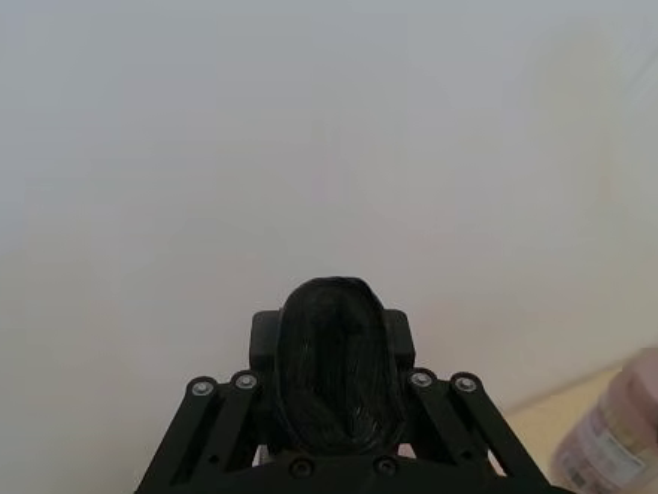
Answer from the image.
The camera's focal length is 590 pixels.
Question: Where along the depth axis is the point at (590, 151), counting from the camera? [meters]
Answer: Looks like 0.456 m.

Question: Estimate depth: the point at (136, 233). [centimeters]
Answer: That's 29.7 cm.

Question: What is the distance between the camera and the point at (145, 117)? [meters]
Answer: It's roughly 0.291 m from the lens.

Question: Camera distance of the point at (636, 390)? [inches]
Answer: I'd estimate 9.8 in.

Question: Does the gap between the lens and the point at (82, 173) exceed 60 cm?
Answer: No.

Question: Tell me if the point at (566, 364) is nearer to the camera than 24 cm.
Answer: No.

